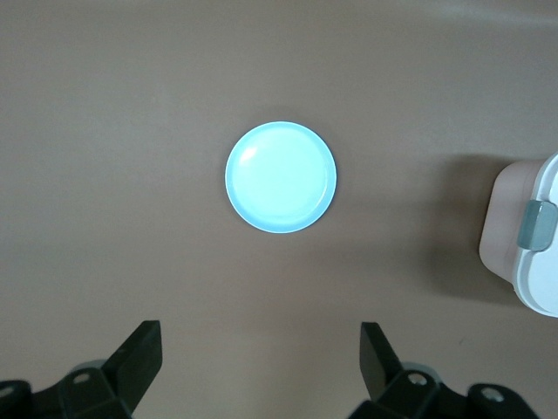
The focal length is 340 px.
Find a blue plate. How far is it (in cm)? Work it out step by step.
Position in the image: (281, 177)
Edges: (225, 172), (336, 183)
Span in the image = √((336 − 225)² + (183 − 172)²) = 112 px
True span ≈ 18.6 cm
Distance from the camera = focal length × true span / span in the image = 340 × 18.6 / 112 = 56.5 cm
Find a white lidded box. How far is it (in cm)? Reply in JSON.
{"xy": [531, 244], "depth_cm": 43.8}
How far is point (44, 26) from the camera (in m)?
0.552
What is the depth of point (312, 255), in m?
0.601
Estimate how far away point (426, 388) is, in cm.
10.0
